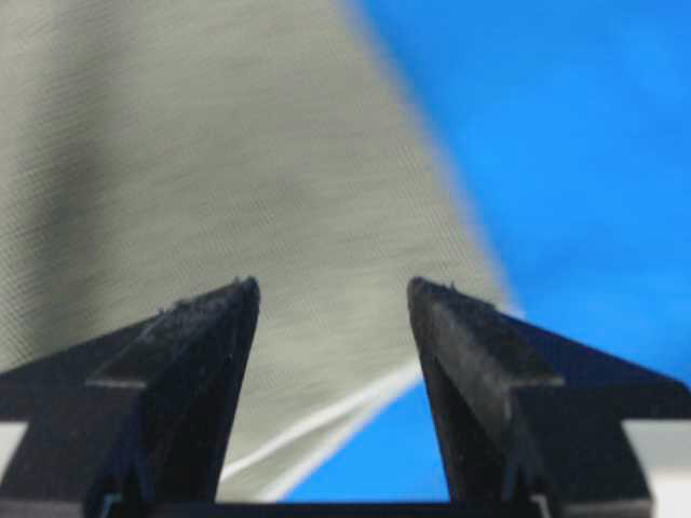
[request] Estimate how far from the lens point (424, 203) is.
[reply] Around 0.256 m
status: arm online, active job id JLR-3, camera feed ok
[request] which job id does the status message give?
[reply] it's JLR-3
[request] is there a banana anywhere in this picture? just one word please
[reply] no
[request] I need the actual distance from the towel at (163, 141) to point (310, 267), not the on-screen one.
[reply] Around 0.067 m
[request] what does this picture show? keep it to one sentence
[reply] two dark gripper fingers reach in from the bottom over a blurry greyish-beige cloth-like sheet with a pale edge, lying on a bright blue surface.
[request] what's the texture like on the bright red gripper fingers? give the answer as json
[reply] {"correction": "the gripper fingers are black or dark grey, not bright red", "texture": "ridged, with angular faces"}
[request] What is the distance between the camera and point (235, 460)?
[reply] Around 0.251 m
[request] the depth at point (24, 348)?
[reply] Around 0.239 m
